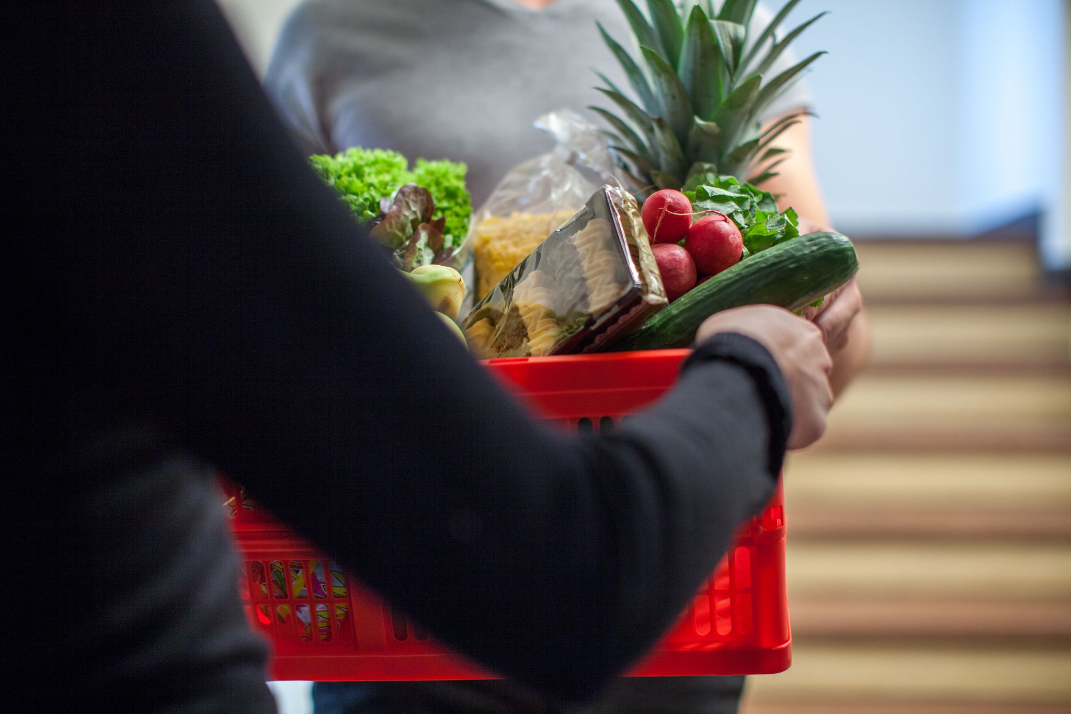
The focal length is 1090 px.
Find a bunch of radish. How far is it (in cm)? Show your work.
Location: (695, 237)
Edge pixels: (647, 199), (719, 272)
Apparent span = sqrt((719 - 647)^2 + (272 - 199)^2) = 103 px
Actual span: about 7.4 cm
Depth = focal length * actual span / apparent span = 1090 * 7.4 / 103 = 78.3 cm
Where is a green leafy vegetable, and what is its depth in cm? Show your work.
Location: (400, 200)
Edge pixels: (313, 155), (465, 235)
Apparent span = sqrt((465 - 313)^2 + (235 - 155)^2) = 172 px
Actual span: about 14.1 cm
Depth = focal length * actual span / apparent span = 1090 * 14.1 / 172 = 89.4 cm
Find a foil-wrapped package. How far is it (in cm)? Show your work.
Location: (573, 286)
Edge pixels: (475, 354), (646, 235)
Apparent span = sqrt((646 - 475)^2 + (354 - 235)^2) = 208 px
Actual span: about 13.9 cm
Depth = focal length * actual span / apparent span = 1090 * 13.9 / 208 = 72.8 cm
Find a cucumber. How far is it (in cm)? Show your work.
Location: (753, 286)
Edge pixels: (612, 348), (852, 247)
Apparent span = sqrt((852 - 612)^2 + (348 - 247)^2) = 260 px
Actual span: about 17.7 cm
Depth = focal length * actual span / apparent span = 1090 * 17.7 / 260 = 74.2 cm
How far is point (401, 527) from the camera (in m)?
0.525
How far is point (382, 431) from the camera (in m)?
0.522
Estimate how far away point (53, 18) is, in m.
0.497
